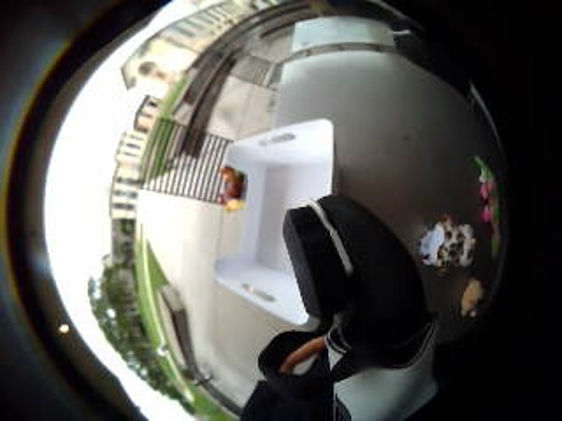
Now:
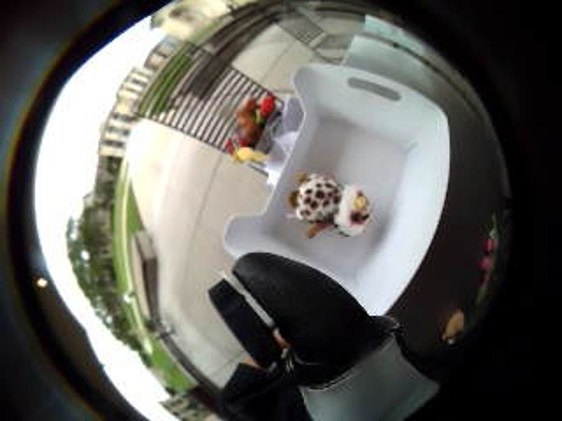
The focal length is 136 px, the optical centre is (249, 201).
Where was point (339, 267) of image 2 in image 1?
hidden
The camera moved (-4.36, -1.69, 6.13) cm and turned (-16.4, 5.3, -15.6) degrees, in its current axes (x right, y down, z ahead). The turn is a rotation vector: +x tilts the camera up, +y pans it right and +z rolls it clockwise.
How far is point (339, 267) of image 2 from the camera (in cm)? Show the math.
Same point in image 1: hidden, so can't triangulate
Depth by eye ≈ 24.2 cm
